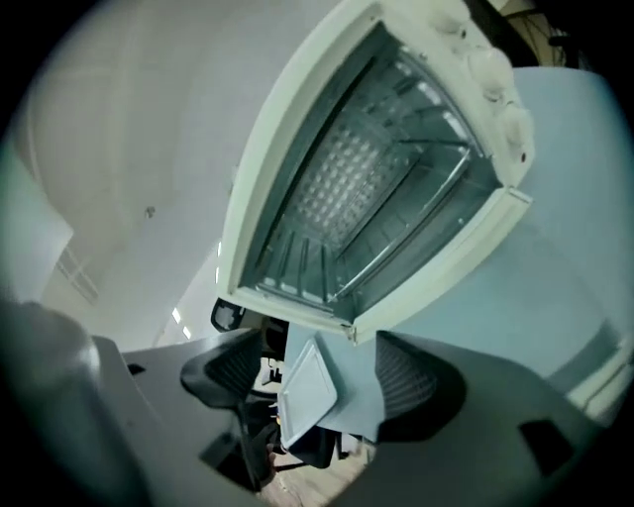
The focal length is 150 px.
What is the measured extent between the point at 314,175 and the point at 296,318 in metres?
0.298

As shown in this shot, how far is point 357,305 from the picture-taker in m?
0.293

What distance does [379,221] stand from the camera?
322 mm

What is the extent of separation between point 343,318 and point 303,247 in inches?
7.15

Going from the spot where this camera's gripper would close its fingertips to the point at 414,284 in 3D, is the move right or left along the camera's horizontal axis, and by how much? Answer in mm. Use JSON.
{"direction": "right", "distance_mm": 140}

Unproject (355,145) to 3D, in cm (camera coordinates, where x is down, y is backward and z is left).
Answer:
(-24.1, -27.3, -7.9)

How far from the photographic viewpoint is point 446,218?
18.2 centimetres

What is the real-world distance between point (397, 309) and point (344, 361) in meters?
0.168

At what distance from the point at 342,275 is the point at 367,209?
0.586ft

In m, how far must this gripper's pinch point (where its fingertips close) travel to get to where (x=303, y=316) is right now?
0.131

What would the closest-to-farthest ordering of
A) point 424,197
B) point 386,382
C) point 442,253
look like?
point 386,382 < point 442,253 < point 424,197

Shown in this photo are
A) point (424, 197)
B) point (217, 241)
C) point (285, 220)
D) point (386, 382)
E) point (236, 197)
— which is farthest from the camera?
point (217, 241)

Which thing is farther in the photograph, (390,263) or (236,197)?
(390,263)

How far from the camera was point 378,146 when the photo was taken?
0.889 ft

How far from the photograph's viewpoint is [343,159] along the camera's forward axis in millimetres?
294

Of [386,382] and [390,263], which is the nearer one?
[386,382]

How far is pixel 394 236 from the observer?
27.2 centimetres

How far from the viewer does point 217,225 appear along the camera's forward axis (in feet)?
10.140

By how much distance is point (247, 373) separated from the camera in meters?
0.064

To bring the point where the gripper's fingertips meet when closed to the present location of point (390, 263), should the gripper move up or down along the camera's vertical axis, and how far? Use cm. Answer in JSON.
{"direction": "up", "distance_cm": 4.0}

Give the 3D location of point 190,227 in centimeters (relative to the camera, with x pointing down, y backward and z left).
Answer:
(-62.8, -256.7, 269.2)

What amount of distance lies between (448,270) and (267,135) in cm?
22.9

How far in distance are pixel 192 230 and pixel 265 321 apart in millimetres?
2980

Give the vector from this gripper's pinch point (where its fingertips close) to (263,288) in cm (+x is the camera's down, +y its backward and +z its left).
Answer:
(-0.5, -11.1, 7.7)

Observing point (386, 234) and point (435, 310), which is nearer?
point (435, 310)

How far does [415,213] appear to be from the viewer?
9.49 inches

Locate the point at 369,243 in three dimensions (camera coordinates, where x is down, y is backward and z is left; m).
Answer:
(-0.032, -0.331, -0.118)
